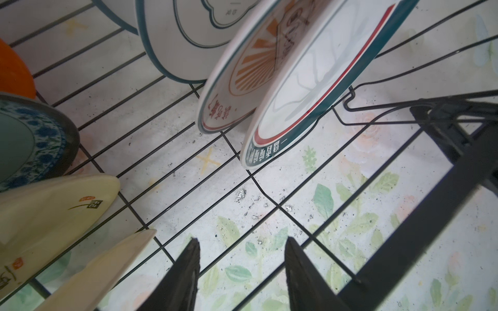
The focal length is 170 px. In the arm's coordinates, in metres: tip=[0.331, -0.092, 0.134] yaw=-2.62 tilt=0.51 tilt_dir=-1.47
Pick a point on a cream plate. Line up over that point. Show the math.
Cream plate: pixel (353, 42)
Spot straight below the gripper: (218, 194)
Gap right in the picture ≈ 0.098 m
Gap up in the picture ≈ 0.130 m
Picture right, in the arm's axes = (cos(yaw), sin(yaw)) = (cos(-2.62), sin(-2.62)) = (-0.867, -0.498)
Picture up, in the arm's axes = (-sin(yaw), cos(yaw)) = (0.498, -0.867)
Move = gap right × picture right + gap up × picture up = 0.098 × (-0.867, -0.498) + 0.130 × (0.498, -0.867) = (-0.020, -0.162) m
New position = tip + move = (0.331, -0.092) + (-0.020, -0.162) = (0.311, -0.254) m
Distance to move = √((-0.020)² + (-0.162)²) = 0.163 m
Lined up to begin with (within 0.02 m)? 0.163 ≥ 0.02, so no
